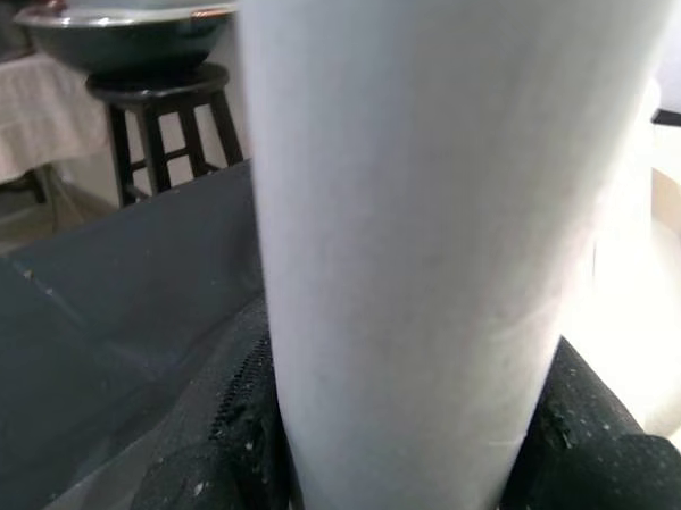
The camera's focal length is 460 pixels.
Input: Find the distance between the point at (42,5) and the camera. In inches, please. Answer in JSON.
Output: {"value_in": 34.2}
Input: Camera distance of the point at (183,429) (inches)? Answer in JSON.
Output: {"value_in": 2.4}
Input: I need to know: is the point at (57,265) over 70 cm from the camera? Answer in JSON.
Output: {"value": false}
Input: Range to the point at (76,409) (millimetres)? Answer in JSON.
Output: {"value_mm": 225}
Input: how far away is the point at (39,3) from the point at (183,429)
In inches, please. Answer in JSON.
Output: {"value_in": 43.4}
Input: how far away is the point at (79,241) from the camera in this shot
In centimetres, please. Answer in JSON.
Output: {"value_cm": 35.1}
